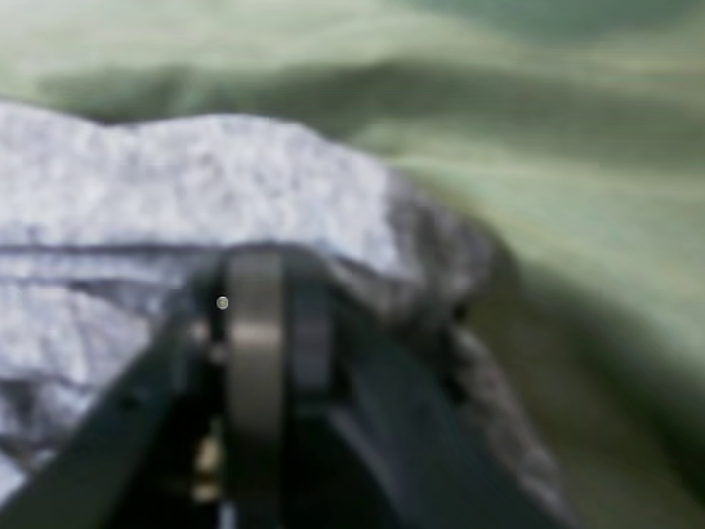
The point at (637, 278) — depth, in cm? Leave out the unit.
14.3
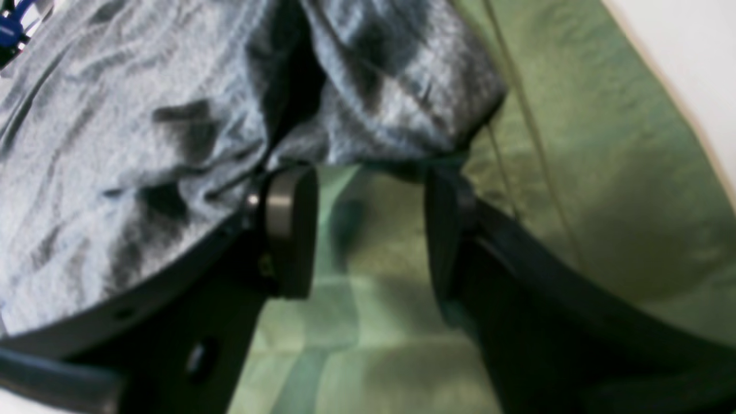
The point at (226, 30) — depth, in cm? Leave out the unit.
19.1
